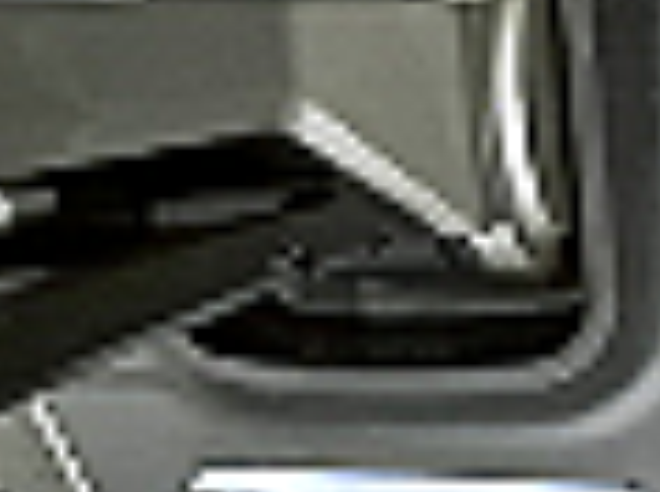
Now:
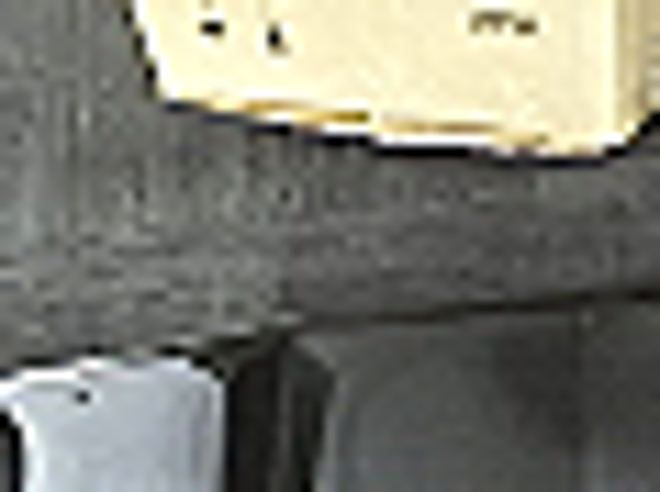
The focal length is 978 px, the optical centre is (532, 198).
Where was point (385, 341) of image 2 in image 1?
out of view
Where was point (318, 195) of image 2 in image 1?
out of view
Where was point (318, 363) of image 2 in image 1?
out of view
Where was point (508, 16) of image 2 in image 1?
out of view
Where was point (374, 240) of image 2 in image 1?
out of view
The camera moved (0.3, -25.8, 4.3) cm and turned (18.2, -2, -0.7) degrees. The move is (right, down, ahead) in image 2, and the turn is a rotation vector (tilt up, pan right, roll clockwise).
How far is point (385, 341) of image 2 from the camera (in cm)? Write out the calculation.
In image 1: out of view, so can't triangulate
Estimated depth ≈ 51.3 cm
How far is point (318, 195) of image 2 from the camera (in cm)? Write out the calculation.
In image 1: out of view, so can't triangulate
Estimated depth ≈ 78.7 cm
